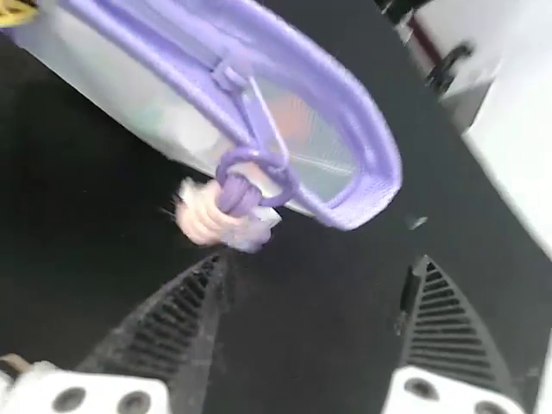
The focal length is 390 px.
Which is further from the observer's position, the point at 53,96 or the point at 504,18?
the point at 504,18

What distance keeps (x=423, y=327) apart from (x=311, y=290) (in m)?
0.25

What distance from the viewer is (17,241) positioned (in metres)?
0.24

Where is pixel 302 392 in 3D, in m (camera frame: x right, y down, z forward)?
(0.025, 0.152, 0.316)

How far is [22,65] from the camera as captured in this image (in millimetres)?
255

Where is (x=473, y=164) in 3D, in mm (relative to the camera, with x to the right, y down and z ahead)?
(255, -49, 494)

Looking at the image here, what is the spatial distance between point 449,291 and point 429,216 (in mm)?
356

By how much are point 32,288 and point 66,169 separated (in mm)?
78

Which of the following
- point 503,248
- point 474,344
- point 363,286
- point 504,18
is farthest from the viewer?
point 504,18

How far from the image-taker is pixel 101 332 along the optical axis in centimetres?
25.3

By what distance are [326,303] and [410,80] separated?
28.1cm

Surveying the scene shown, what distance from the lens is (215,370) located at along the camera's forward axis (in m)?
0.28

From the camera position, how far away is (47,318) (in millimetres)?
240

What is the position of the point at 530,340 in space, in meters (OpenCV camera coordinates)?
(0.326, 0.173, 0.493)

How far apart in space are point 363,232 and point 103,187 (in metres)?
0.24

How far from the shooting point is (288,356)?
1.035ft

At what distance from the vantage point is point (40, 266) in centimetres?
24.3

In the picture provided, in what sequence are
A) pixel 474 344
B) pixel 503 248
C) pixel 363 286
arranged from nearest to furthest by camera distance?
pixel 474 344 → pixel 363 286 → pixel 503 248

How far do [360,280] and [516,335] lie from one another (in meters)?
0.26

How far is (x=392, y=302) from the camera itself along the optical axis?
1.256ft

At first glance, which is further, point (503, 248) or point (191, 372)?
point (503, 248)

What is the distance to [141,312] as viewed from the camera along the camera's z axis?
10.0 centimetres
